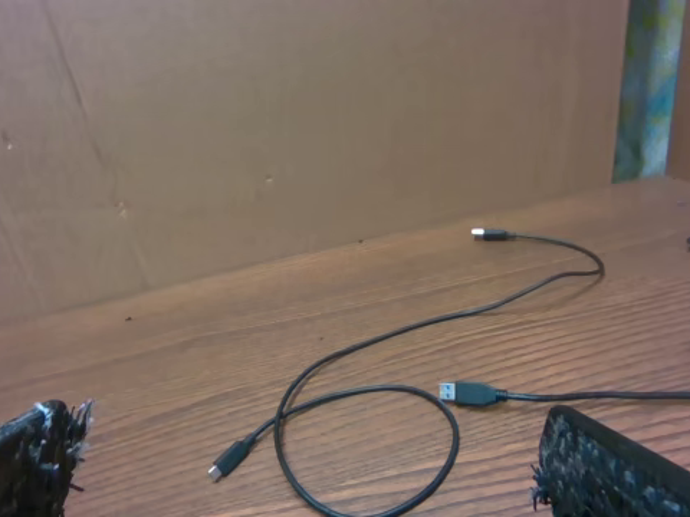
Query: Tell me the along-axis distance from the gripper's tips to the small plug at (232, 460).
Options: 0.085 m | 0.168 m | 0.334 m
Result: 0.168 m
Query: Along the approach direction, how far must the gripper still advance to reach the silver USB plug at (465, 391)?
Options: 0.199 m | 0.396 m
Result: 0.199 m
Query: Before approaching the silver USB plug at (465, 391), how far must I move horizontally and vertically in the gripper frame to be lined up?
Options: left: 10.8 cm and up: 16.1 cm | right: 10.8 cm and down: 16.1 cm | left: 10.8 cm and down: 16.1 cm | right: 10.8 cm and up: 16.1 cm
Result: right: 10.8 cm and down: 16.1 cm
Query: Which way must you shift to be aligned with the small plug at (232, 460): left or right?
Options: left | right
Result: left
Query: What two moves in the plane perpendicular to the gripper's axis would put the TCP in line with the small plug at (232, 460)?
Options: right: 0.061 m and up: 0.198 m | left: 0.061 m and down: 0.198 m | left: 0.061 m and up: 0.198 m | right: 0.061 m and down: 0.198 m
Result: left: 0.061 m and down: 0.198 m
